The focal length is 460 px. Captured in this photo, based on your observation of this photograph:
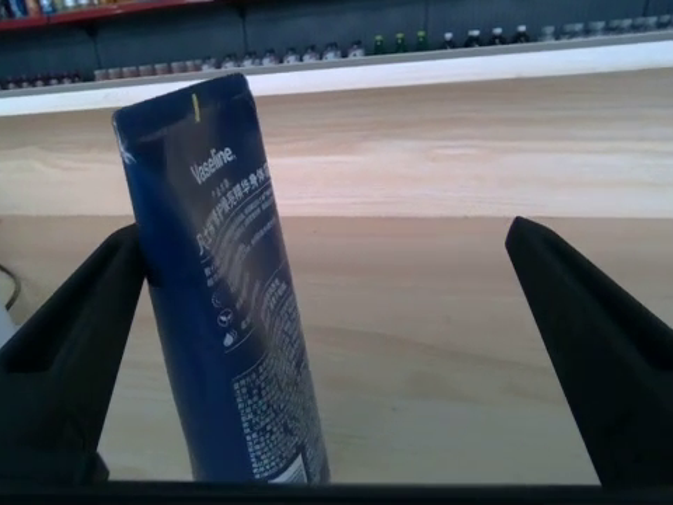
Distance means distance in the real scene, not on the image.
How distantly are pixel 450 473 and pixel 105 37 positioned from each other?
2314mm

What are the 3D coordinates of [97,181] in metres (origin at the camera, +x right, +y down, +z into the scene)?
(-0.294, -0.087, 0.538)

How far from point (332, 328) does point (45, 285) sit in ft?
0.926

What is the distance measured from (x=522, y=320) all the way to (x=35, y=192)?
596 mm

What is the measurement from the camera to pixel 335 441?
0.243 meters

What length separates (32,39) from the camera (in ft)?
6.499

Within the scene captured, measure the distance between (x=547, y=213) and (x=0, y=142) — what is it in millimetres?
642

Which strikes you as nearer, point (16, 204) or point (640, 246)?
point (640, 246)

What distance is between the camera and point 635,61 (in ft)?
1.138

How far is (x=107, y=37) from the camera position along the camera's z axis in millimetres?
1959

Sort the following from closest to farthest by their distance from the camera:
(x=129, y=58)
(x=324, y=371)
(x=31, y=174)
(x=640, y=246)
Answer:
(x=324, y=371) → (x=640, y=246) → (x=31, y=174) → (x=129, y=58)

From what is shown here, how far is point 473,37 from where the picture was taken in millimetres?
1662

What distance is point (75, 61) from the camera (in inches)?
79.36

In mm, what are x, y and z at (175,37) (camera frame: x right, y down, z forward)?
(-705, -944, 1941)

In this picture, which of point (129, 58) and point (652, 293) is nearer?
point (652, 293)

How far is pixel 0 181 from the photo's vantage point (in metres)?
0.578

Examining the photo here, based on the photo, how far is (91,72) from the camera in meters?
2.033

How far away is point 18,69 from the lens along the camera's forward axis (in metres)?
2.062

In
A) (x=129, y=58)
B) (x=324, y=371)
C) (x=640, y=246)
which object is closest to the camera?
(x=324, y=371)

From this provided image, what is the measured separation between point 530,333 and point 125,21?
7.222 feet

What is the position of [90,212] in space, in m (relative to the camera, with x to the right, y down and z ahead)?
(-0.319, -0.052, 0.566)

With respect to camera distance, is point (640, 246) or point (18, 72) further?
point (18, 72)

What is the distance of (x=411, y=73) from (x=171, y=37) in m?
1.924
